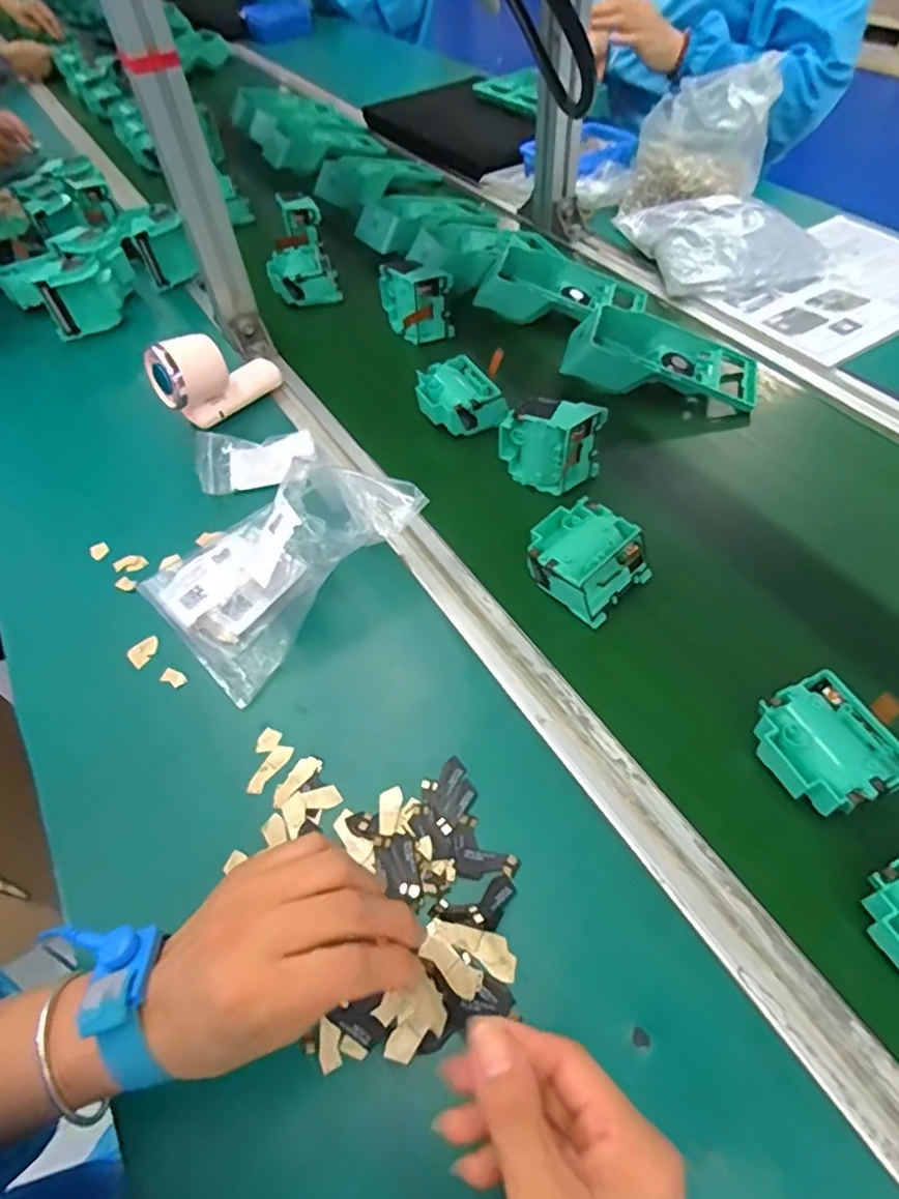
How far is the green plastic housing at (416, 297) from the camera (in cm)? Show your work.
Endpoints: (415, 264), (415, 345)
Physical size ≈ 9.0 cm
Size in pixels = 345 - 264 = 81 px
Focal length ≈ 650 px
Depth = focal length * physical size / size in pixels = 650 * 9.0 / 81 = 72.2 cm
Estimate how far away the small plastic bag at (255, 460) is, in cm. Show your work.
Endpoints: (195, 456), (315, 454)
Physical size ≈ 11.1 cm
Size in pixels = sqrt((315 - 195)^2 + (456 - 454)^2) = 120 px
Depth = focal length * physical size / size in pixels = 650 * 11.1 / 120 = 60.1 cm
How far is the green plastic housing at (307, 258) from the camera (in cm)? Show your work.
Endpoints: (280, 194), (310, 307)
Physical size ≈ 14.7 cm
Size in pixels = sqrt((310 - 280)^2 + (307 - 194)^2) = 117 px
Depth = focal length * physical size / size in pixels = 650 * 14.7 / 117 = 81.7 cm
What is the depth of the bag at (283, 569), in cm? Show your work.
Endpoints: (202, 667), (416, 487)
Physical size ≈ 21.6 cm
Size in pixels = sqrt((416 - 202)^2 + (667 - 487)^2) = 280 px
Depth = focal length * physical size / size in pixels = 650 * 21.6 / 280 = 50.1 cm
